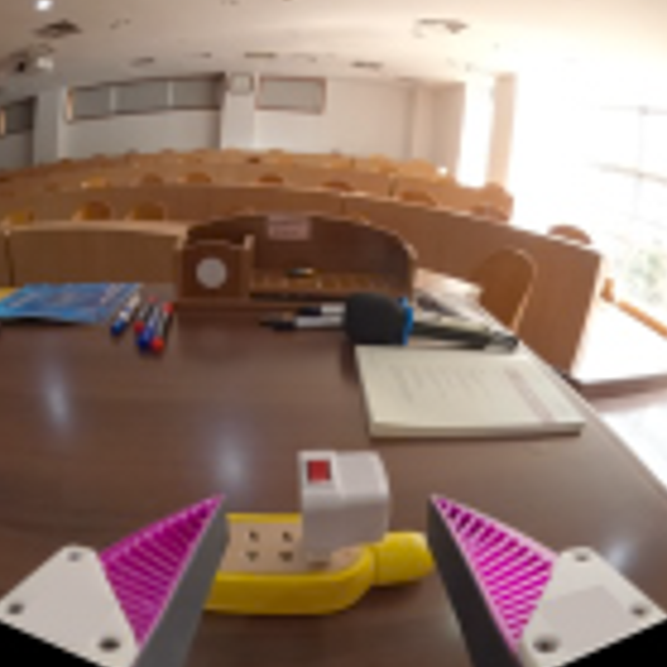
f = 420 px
Please tell me the depth of the spot at column 309, row 79 as seen from the camera. (in centimetres) Answer in JSON.
Answer: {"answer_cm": 595}
Tell me if the spot at column 535, row 482 is beyond 50 centimeters from the camera. Answer in JSON.
Answer: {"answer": false}
From the camera, how far is the spot at column 424, row 35 in centimetres? Answer in JSON.
Answer: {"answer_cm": 335}
Tell me if the spot at column 251, row 59 is nearer to the camera than 700 centimeters. Answer in JSON.
Answer: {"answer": true}
Which sits closer to the camera, the spot at column 352, row 74 or the spot at column 218, row 645, in this frame? Answer in JSON.
Answer: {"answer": "spot at column 218, row 645"}
Could you tell me how far apart the spot at column 309, row 79 and the spot at column 251, row 59 really are in centimetres? Answer in JSON.
Answer: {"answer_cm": 143}
In this picture, how far from the camera is the spot at column 79, row 146 in centimetres? Answer in JSON.
Answer: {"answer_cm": 583}
